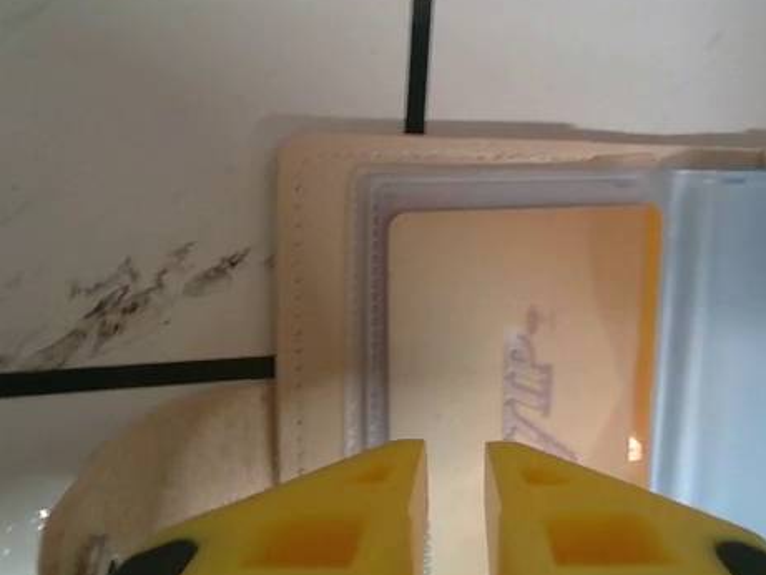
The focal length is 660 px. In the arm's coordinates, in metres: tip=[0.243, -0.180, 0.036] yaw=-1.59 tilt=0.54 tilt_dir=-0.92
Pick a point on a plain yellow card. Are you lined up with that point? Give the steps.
Plain yellow card: pixel (522, 309)
Where the gripper would land: (397, 409)
Gap right in the picture: about 0.024 m
Gap up in the picture: about 0.015 m
Picture right, in the arm's axes = (cos(yaw), sin(yaw)) = (cos(-1.59), sin(-1.59)) = (-0.019, -1.000)
Picture up, in the arm's axes = (-sin(yaw), cos(yaw)) = (1.000, -0.019)
Move = gap right * picture right + gap up * picture up = 0.024 * (-0.019, -1.000) + 0.015 * (1.000, -0.019) = (0.015, -0.024) m
New position = tip + move = (0.243, -0.180) + (0.015, -0.024) = (0.258, -0.204) m
Length of the move = sqrt(0.015^2 + (-0.024)^2) = 0.028 m
Lined up (within 0.02 m)? 0.028 >= 0.02, so no
